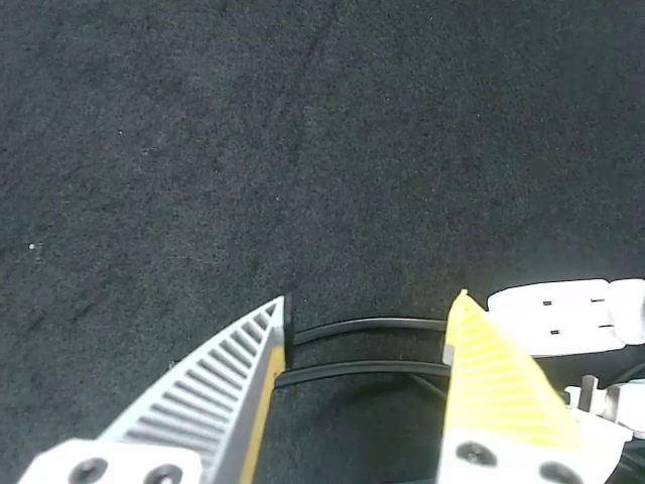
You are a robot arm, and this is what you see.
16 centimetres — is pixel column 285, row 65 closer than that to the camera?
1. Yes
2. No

2.

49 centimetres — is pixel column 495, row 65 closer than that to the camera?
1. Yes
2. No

1.

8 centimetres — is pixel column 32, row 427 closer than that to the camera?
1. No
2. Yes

1.

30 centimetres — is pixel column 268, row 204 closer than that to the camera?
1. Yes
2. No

1.

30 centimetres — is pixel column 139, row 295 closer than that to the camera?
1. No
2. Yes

2.

